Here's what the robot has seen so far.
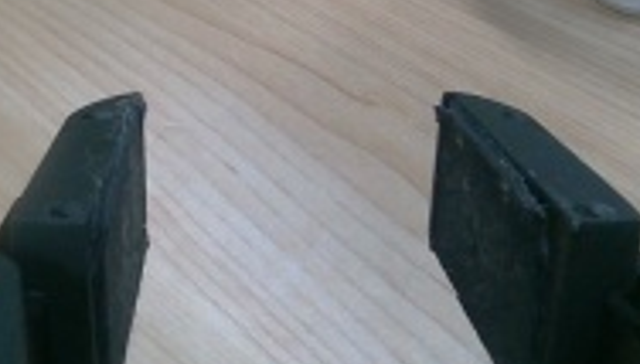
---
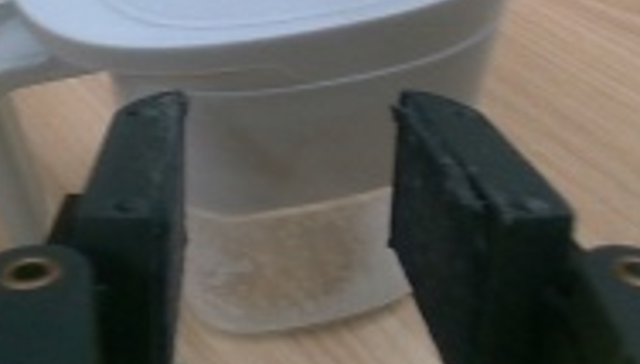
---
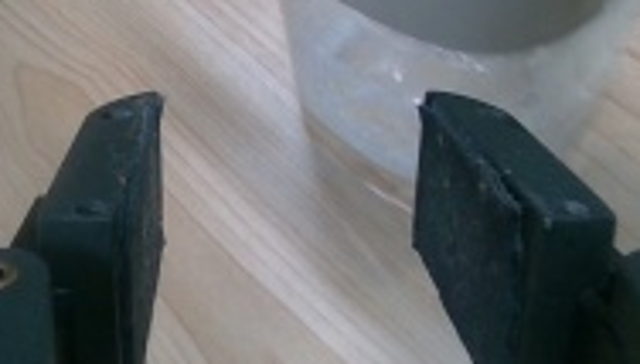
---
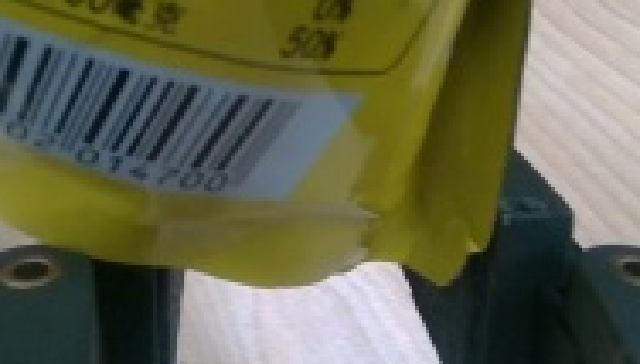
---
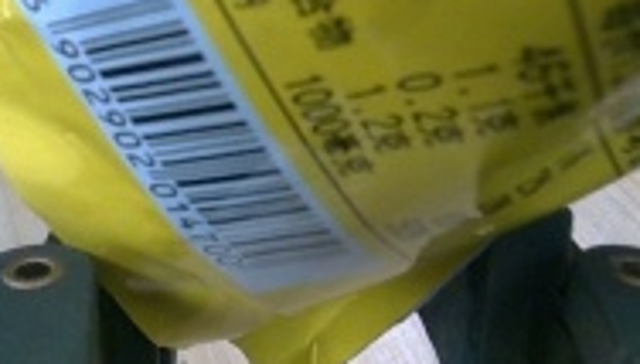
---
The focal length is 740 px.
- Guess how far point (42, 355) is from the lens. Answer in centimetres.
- 6.0 centimeters
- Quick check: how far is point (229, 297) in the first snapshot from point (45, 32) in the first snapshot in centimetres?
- 13.0 centimeters
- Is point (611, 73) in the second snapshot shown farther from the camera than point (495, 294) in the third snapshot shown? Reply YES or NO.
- YES
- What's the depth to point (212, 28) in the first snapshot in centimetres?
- 26.5 centimeters
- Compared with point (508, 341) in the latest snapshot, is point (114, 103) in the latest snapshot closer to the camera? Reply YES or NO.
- YES
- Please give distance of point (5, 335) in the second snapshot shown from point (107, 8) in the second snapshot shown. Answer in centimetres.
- 7.6 centimeters
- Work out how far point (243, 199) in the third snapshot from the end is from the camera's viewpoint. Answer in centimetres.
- 20.0 centimeters
